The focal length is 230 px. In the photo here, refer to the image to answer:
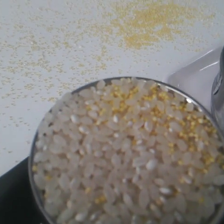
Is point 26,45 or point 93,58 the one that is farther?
point 26,45

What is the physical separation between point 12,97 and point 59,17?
0.557 ft

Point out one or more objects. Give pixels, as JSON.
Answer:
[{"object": "grains", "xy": [130, 154]}]

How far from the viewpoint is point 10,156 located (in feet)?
0.674

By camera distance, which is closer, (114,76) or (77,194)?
(77,194)

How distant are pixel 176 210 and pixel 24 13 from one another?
38.8 cm

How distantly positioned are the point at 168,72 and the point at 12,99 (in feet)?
0.580

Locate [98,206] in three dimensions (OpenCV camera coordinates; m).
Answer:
(-0.004, 0.027, 0.068)

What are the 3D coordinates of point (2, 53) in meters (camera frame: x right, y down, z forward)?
(-0.141, -0.076, 0.302)

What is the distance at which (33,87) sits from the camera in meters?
0.260

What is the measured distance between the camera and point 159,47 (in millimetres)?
302

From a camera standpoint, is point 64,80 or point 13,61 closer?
point 64,80

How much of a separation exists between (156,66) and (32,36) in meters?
0.181

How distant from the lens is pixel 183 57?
0.287m

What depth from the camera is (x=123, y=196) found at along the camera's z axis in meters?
0.066

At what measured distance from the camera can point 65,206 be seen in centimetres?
6.7

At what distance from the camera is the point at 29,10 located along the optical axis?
375 mm

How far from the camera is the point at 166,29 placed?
329mm
